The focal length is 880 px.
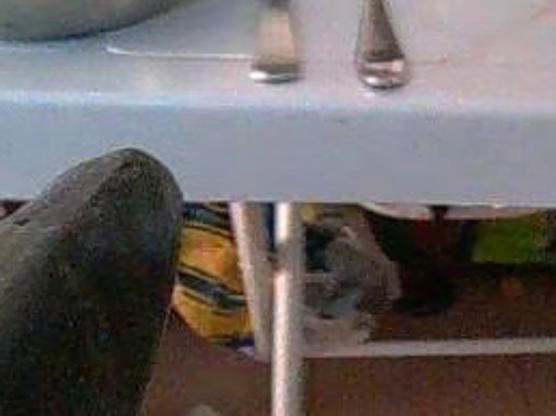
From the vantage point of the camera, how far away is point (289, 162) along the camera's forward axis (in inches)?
11.70

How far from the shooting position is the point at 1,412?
0.066 metres

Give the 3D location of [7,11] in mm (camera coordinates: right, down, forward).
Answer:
(-94, -70, 318)

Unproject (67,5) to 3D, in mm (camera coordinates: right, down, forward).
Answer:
(-74, -73, 319)

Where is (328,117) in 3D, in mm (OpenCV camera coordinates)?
(17, -30, 289)

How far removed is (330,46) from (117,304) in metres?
0.255

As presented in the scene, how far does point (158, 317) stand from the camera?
0.097m

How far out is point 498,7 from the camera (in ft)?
1.176

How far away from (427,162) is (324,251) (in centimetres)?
63.6

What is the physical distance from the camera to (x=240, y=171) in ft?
0.985

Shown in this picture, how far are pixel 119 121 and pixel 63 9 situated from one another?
0.182 feet

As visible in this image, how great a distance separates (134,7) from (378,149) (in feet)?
0.370

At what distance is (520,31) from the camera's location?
1.108ft

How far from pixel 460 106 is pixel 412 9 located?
8.7cm

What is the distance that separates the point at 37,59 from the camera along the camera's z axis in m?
0.317

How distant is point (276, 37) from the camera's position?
32.9 centimetres

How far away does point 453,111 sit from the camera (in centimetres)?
28.5

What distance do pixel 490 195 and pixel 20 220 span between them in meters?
0.235
